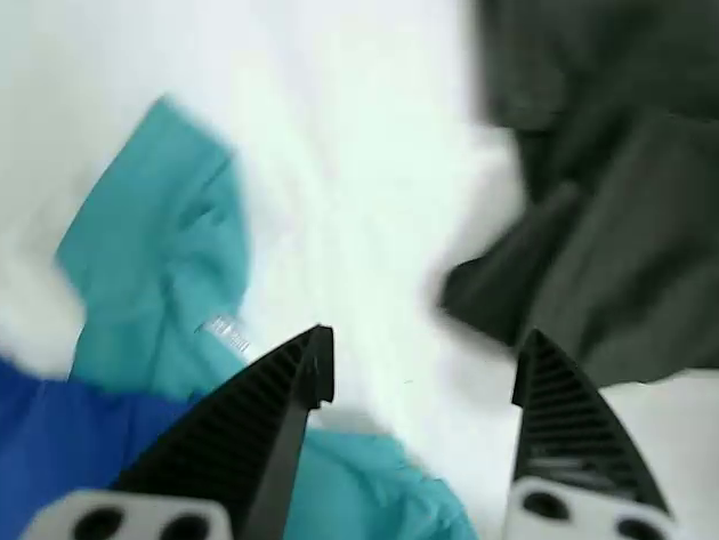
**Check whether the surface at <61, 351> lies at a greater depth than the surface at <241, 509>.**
Yes.

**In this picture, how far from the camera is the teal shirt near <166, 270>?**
24.1 centimetres.

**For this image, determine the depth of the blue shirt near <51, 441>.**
Depth: 25.1 centimetres.

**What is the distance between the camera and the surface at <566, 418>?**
About 9.5 centimetres from the camera.

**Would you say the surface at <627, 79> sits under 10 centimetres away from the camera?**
No.

